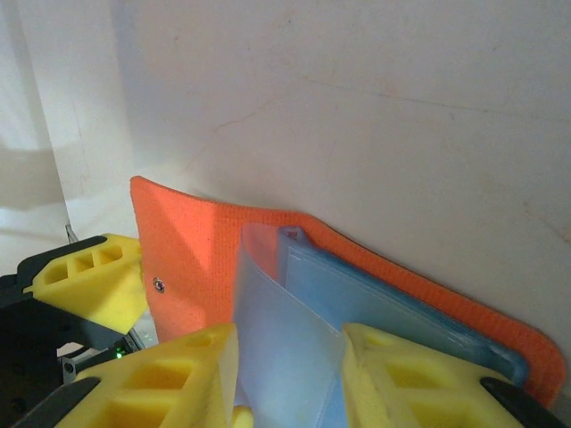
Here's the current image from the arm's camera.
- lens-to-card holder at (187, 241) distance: 0.14 m
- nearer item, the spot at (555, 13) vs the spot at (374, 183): The spot at (555, 13)
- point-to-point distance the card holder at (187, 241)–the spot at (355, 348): 0.08 m
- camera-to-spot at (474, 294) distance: 0.08 m
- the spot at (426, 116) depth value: 0.07 m
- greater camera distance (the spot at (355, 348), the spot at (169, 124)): The spot at (169, 124)
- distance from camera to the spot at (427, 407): 0.06 m
